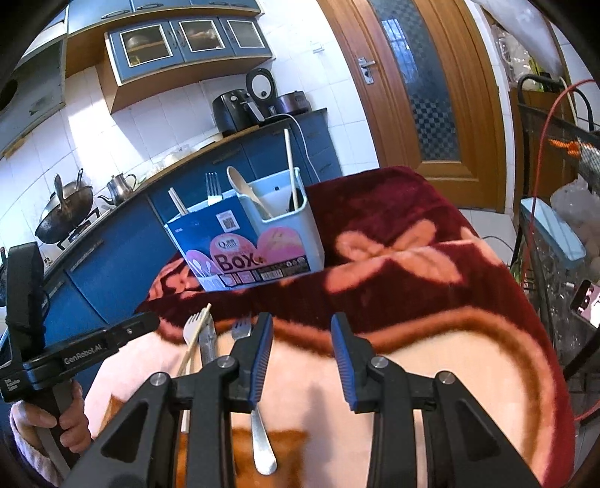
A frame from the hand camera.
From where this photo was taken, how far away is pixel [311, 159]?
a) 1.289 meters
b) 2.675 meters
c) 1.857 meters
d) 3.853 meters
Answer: a
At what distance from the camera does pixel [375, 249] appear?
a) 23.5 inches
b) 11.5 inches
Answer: b
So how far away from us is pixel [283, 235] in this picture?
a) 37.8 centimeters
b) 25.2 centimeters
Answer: b
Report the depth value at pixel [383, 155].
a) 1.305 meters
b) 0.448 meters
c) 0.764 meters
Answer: a
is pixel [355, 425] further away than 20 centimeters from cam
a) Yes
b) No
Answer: b
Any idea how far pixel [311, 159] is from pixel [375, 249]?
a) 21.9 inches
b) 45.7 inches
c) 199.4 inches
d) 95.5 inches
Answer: b
